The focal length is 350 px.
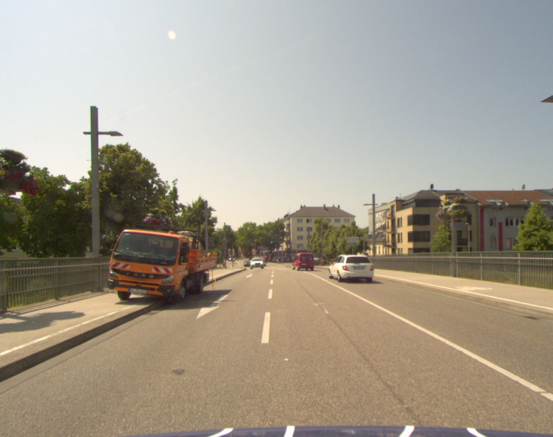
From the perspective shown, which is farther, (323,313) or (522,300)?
(522,300)

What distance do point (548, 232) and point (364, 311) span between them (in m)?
40.6

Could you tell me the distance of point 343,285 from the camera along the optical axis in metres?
17.2

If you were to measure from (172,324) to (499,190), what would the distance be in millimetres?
68338

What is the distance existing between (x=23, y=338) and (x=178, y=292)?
440 cm

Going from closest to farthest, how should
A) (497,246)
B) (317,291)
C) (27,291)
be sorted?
(27,291) → (317,291) → (497,246)

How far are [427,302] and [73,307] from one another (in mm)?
10822

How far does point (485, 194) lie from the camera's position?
59045mm

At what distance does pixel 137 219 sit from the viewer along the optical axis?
4171 cm

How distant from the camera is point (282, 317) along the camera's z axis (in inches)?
339

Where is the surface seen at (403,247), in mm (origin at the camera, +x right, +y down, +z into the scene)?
(21882, 5087, 59062)

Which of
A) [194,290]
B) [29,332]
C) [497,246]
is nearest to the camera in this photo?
[29,332]

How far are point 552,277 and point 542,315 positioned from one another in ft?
15.4

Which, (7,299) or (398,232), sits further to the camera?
(398,232)

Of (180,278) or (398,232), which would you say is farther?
(398,232)

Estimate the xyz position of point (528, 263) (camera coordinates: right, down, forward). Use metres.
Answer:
(9.26, 1.67, 12.39)

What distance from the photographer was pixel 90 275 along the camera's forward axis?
13073 millimetres

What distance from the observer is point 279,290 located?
15.0 m

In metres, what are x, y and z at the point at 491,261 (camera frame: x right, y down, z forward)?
(9.07, 1.81, 14.32)

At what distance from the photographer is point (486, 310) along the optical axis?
9.39m

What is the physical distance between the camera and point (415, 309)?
9600 millimetres

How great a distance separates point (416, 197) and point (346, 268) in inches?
1854

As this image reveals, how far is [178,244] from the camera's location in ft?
35.0
